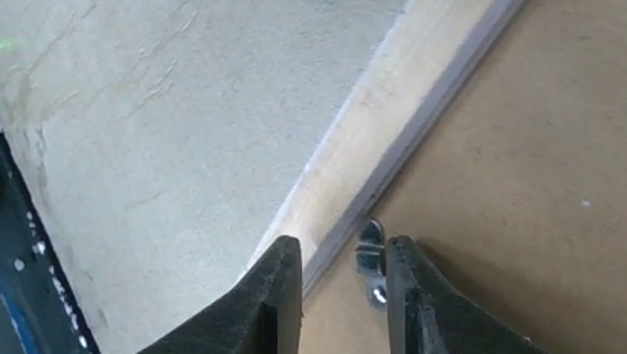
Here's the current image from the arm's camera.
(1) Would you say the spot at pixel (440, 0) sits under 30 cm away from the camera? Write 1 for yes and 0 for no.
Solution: 1
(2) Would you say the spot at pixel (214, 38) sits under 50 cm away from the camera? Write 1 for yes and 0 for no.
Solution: 1
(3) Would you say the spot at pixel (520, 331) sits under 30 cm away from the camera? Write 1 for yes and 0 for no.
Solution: 1
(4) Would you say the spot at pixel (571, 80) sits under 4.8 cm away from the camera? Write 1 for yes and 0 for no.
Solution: 0
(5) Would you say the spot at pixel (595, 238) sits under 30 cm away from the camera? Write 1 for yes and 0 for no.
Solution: 1
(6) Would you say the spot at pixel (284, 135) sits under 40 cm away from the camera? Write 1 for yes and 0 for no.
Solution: 1
